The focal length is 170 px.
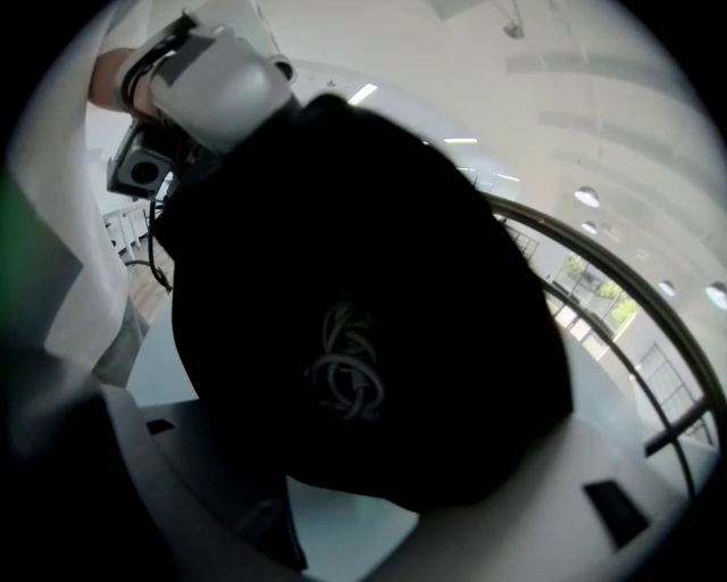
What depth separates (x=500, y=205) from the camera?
608 millimetres
